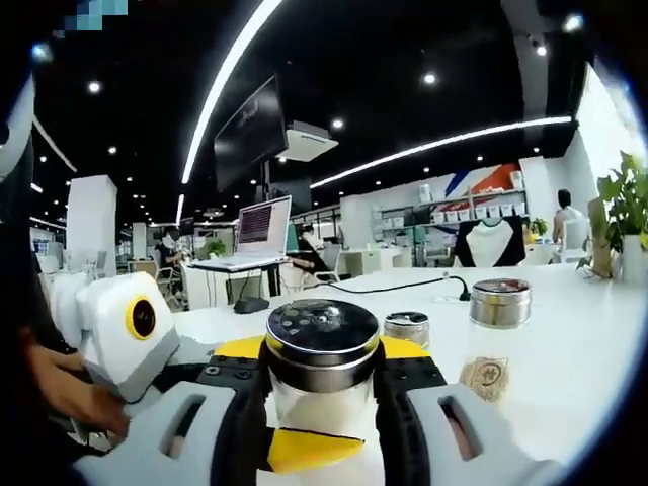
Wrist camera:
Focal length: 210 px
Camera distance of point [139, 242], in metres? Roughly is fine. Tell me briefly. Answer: 4.8 metres, roughly.
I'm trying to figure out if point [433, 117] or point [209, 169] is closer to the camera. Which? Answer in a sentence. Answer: Point [433, 117] sits closer.
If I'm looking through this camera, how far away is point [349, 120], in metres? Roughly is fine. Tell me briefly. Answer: Roughly 3.1 metres from the viewpoint.
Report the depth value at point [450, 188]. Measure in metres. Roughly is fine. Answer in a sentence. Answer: Its depth is about 4.6 metres.
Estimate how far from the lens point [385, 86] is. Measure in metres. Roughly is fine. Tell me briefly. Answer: Somewhere near 2.2 metres.
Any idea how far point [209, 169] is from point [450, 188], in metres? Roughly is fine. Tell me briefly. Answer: approx 5.8 metres
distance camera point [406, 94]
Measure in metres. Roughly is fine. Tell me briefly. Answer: 2.3 metres, roughly.
